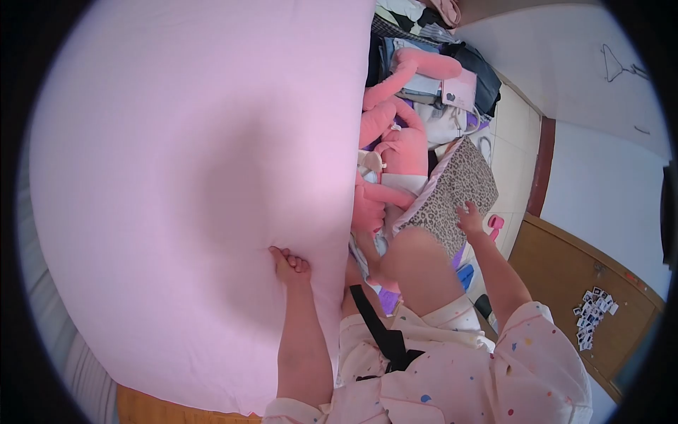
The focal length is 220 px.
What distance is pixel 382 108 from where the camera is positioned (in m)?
0.834

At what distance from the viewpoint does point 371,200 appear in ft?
3.192

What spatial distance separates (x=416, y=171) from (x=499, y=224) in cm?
131.5

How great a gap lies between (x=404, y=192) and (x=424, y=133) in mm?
282

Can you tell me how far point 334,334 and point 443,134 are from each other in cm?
103.2

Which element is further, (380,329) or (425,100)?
(425,100)

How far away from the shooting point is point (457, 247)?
0.952 metres

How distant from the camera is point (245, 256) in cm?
48.9

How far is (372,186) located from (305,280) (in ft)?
1.921

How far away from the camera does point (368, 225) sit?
101.1 centimetres

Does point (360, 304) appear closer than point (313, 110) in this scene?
No

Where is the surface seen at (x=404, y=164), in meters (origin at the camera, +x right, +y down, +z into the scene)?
(0.243, -0.216, 0.893)

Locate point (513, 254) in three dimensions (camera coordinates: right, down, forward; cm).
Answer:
(212.5, 51.0, 215.6)

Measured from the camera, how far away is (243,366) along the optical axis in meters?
0.592

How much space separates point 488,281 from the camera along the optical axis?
1.236ft

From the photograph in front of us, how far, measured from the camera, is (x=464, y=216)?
1.643 feet

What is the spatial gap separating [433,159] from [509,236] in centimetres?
179.6

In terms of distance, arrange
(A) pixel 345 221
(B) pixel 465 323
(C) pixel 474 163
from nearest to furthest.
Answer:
(B) pixel 465 323, (A) pixel 345 221, (C) pixel 474 163

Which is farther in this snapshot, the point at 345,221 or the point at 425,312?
the point at 345,221

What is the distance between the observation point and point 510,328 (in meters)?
0.213

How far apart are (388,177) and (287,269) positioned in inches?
25.03

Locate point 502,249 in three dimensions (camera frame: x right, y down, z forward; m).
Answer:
(1.841, 0.414, 2.085)

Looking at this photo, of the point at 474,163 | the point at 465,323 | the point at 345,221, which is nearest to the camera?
the point at 465,323
